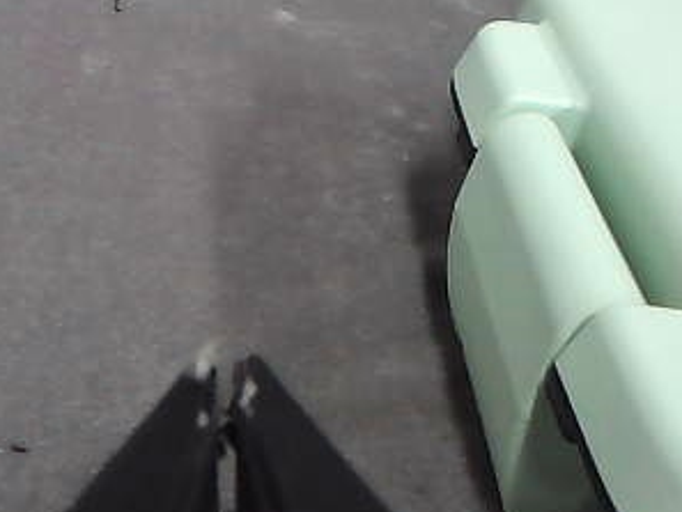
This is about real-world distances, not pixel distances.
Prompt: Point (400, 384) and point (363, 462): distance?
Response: 3 centimetres

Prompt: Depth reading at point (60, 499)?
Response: 24 centimetres

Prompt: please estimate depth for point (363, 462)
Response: 27 centimetres

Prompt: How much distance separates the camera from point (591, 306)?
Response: 22 centimetres

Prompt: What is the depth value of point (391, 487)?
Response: 27 centimetres

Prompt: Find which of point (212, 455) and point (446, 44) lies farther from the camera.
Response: point (446, 44)

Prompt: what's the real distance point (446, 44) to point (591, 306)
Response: 27 centimetres

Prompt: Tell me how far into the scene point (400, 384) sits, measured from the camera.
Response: 30 centimetres

